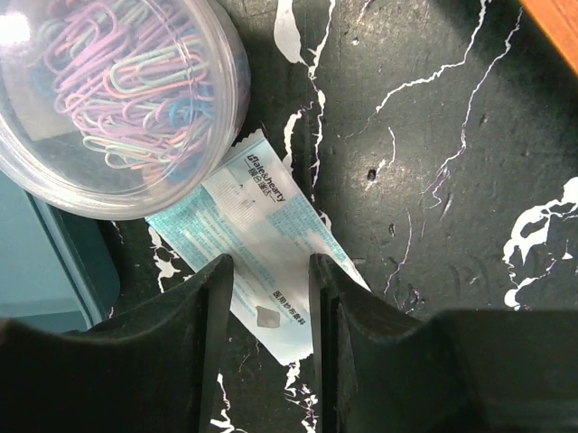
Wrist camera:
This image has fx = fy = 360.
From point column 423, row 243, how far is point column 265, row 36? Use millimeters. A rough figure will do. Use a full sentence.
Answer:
distance from point column 423, row 243 to point column 265, row 36 is roughly 100 millimeters
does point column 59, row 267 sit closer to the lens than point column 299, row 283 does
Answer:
Yes
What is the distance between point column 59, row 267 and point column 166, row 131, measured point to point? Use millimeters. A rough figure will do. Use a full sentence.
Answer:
The 3D distance between point column 59, row 267 and point column 166, row 131 comes to 70 millimeters.
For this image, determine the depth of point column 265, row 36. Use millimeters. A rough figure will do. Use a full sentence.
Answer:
Looking through the camera, point column 265, row 36 is about 116 millimeters away.
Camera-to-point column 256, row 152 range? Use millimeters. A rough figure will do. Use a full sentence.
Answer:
Point column 256, row 152 sits 132 millimeters from the camera.
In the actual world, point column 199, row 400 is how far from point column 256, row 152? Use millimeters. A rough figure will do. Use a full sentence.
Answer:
The direct distance between point column 199, row 400 and point column 256, row 152 works out to 83 millimeters.
